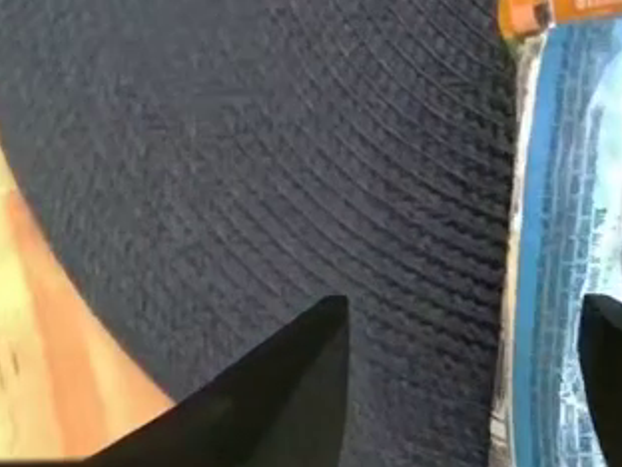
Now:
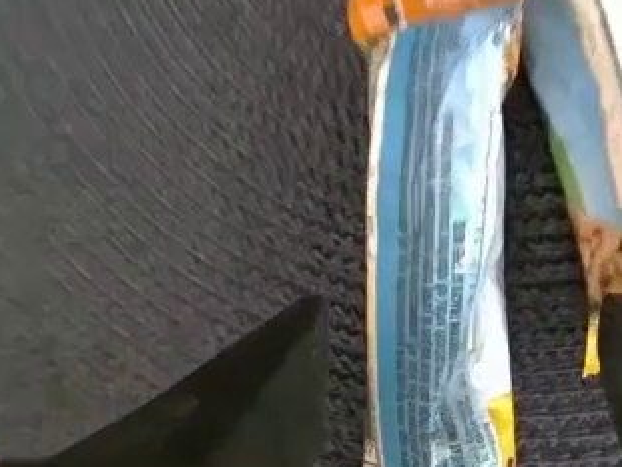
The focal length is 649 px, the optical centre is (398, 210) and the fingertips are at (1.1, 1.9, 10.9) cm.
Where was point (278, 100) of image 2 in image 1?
[425, 86]
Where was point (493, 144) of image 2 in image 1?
out of view
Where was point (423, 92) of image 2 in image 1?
[573, 88]
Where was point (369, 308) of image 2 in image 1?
[509, 281]
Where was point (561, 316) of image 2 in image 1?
out of view
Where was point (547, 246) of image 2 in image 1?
out of view
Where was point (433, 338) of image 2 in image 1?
[570, 311]
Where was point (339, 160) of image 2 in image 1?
[478, 145]
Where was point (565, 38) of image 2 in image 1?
out of view
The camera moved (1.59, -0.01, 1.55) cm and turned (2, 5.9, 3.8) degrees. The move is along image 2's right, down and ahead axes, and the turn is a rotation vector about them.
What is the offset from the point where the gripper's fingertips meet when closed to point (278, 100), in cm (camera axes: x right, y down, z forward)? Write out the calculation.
Same point in image 1: (425, 86)
Lens distortion: small
With the camera's turn undone = (425, 86) rotated by (-2, -5.9, -3.8) degrees = (351, 110)
Parallax in x = 351 - 278 = 73 px
Pixels from centre = 351 - 398 = -47 px
Depth = (focal length · move right - pixels from centre · move ahead) / parallax = (649 · 1.59 - (-47) · 1.55) / 73 = (1031.91 - (-72.85)) / 73 = 1104.76 / 73 = 15.1 cm
Right of the camera = (x - centre x) · depth / focal length = (278 - 398) · 15.1 / 649 = -2.8 cm
Down from the camera = (y - centre y) · depth / focal length = (100 - 210) · 15.1 / 649 = -2.6 cm
Offset = (right, down, depth) - fingertips = (-2.8, -2.6, 15.1) - (1.1, 1.9, 10.9) = (-3.9, -4.5, 4.2) cm
If I closed now, would that point be between the fingertips? no
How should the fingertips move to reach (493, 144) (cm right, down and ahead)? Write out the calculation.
Same point in image 1: out of view, so can't triangulate
Depth ≈ 11.9 cm
Right of the camera = (x - centre x) · depth / focal length = (493 - 398) · 11.9 / 649 = 1.7 cm
Down from the camera = (y - centre y) · depth / focal length = (144 - 210) · 11.9 / 649 = -1.2 cm
Offset = (right, down, depth) - fingertips = (1.7, -1.2, 11.9) - (1.1, 1.9, 10.9) = (0.6, -3.1, 1.0) cm
If I closed now, would that point be between the fingertips? no
